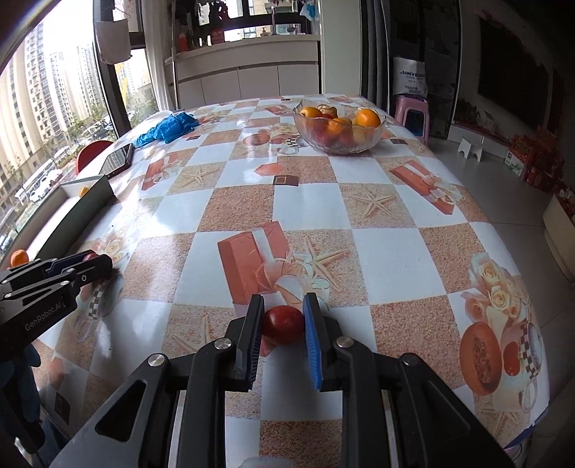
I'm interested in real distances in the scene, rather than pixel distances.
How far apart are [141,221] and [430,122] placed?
236.0 centimetres

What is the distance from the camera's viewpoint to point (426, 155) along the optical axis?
0.818ft

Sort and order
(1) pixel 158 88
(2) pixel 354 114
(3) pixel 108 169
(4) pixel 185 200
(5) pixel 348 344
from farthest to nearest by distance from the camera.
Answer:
(1) pixel 158 88, (3) pixel 108 169, (2) pixel 354 114, (4) pixel 185 200, (5) pixel 348 344

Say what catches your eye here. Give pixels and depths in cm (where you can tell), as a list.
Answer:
- pink stool (412, 113): 122.4 cm
- glass bowl (339, 126)

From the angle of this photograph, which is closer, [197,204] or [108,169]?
[197,204]

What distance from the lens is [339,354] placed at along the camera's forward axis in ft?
0.233

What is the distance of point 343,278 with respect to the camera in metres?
0.141

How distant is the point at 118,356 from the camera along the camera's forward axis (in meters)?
0.105

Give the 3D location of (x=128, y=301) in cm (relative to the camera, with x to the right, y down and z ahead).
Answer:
(-11.7, 4.2, 13.5)

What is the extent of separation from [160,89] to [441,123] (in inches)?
98.75

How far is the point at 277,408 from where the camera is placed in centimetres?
9.0

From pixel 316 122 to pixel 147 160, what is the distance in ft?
0.941

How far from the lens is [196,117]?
0.472 metres

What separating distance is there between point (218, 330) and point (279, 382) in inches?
1.86

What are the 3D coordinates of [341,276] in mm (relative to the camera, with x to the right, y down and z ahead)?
(39, 20, 142)

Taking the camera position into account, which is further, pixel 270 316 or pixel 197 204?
pixel 197 204

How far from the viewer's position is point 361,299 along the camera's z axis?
13.0 cm

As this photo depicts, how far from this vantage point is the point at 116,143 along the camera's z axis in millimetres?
457
